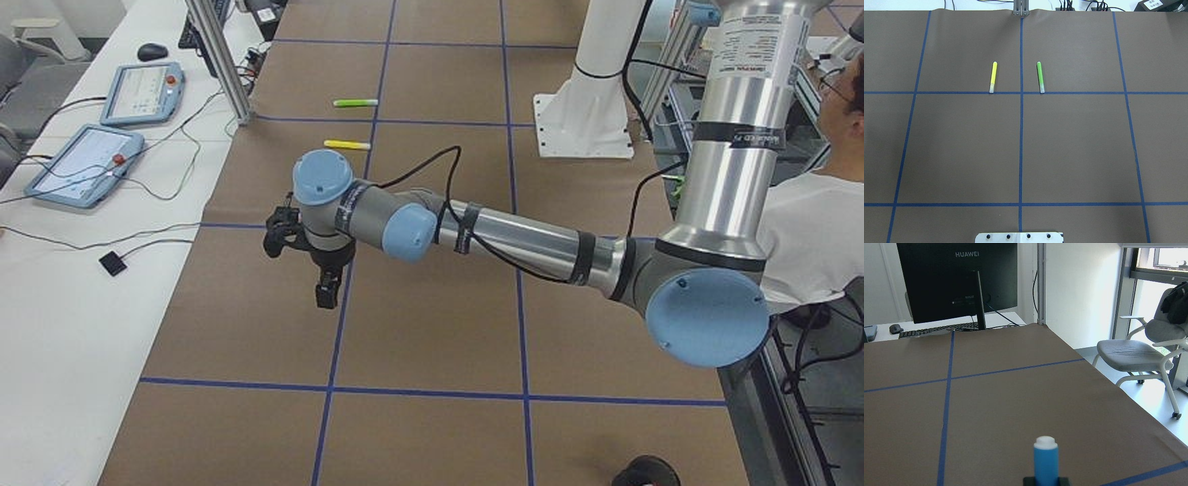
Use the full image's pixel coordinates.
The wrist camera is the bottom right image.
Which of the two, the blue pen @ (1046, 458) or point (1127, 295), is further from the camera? That's point (1127, 295).
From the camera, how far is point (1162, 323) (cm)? 185.5 centimeters from the camera.
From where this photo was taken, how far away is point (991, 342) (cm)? Looks like 87.5 centimeters.
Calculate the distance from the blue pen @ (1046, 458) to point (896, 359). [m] Best guess: 0.748 meters.
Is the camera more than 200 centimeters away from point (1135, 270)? Yep.
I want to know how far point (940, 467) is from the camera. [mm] Roughly 376 millimeters.
